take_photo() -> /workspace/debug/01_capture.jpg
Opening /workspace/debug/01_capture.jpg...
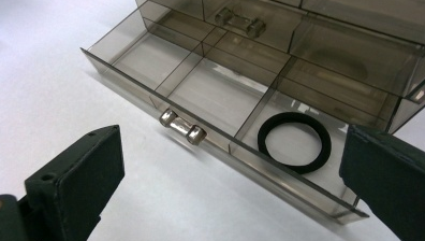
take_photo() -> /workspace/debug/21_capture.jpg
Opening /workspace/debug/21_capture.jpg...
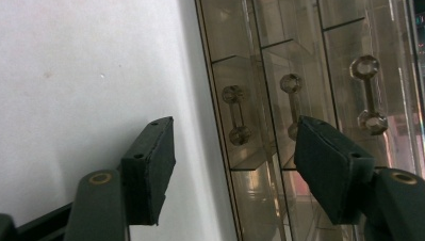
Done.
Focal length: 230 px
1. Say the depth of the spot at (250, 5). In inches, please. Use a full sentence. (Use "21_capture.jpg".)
The spot at (250, 5) has a depth from the camera of 5.2 in.
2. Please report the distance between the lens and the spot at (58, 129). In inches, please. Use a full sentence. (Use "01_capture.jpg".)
From the lens, the spot at (58, 129) is about 7.4 in away.
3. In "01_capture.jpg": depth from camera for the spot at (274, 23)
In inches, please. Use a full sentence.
Seen from the camera, the spot at (274, 23) lies at a depth of 5.8 in.
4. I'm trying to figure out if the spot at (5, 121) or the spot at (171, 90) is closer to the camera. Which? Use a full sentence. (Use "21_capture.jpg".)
Weighing the spot at (5, 121) against the spot at (171, 90) for camera distance, the nearer is the spot at (5, 121).
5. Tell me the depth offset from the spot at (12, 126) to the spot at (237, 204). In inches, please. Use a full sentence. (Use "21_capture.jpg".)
The distance from the camera to the spot at (237, 204) exceeds that to the spot at (12, 126) by 3.5 in.
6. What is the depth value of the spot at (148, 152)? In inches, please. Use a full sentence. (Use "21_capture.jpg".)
The range from the camera to the spot at (148, 152) is 2.5 in.
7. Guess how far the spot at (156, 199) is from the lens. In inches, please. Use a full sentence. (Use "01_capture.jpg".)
Looking through the camera, the spot at (156, 199) is about 6.0 in away.
